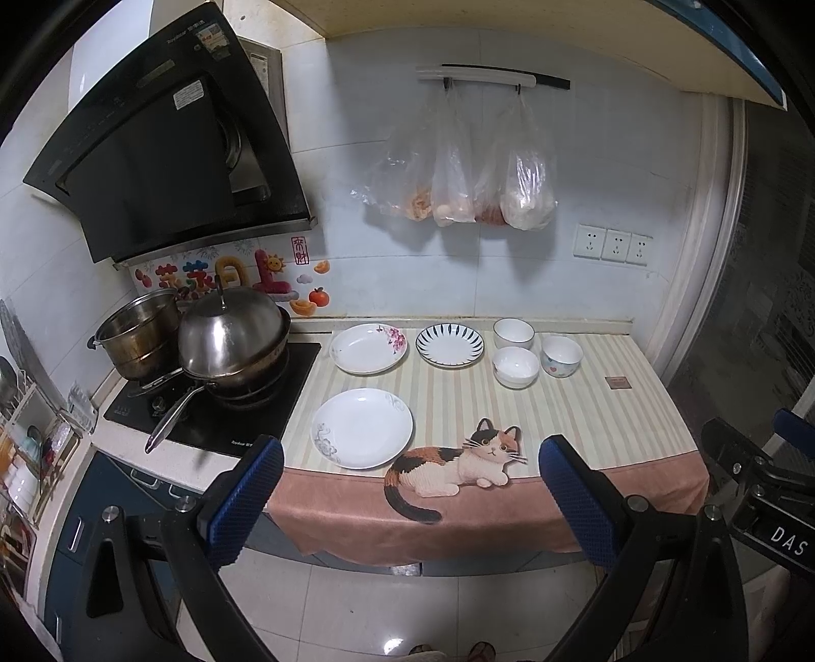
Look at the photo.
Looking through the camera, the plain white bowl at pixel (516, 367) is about 31.4 inches away.
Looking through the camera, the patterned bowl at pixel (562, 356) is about 31.9 inches away.
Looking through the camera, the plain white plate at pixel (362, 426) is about 27.5 inches away.
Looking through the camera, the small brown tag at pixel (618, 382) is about 30.0 inches away.
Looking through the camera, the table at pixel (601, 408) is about 27.6 inches away.
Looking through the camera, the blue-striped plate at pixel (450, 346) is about 36.0 inches away.
